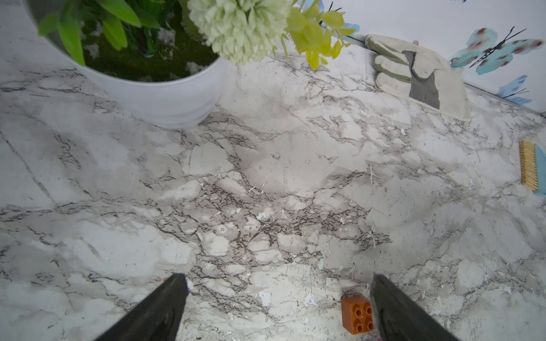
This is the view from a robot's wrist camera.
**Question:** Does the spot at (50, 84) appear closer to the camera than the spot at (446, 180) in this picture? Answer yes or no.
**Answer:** yes

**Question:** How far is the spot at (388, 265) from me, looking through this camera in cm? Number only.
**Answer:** 28.9

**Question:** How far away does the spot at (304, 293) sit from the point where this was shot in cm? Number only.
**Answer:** 24.4

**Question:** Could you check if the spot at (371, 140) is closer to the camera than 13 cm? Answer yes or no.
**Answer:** no

